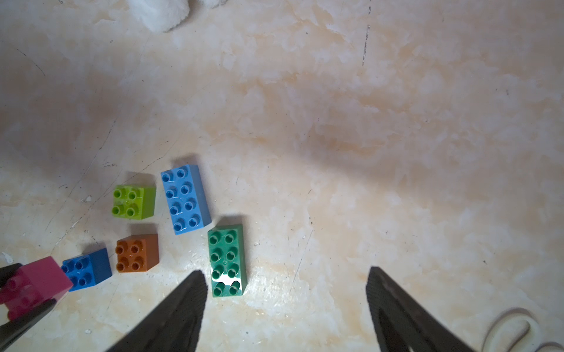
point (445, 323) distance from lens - 0.216 m
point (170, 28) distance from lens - 0.215 m
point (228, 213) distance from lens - 0.225 m
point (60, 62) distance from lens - 0.234 m
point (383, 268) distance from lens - 0.219 m
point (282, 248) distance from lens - 0.222 m
